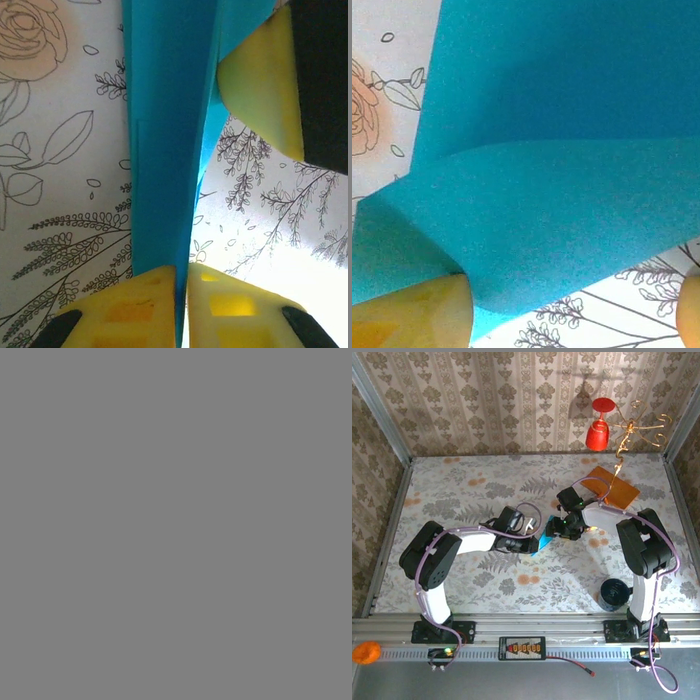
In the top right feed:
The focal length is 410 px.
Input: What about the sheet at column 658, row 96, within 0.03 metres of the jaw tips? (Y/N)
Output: N.
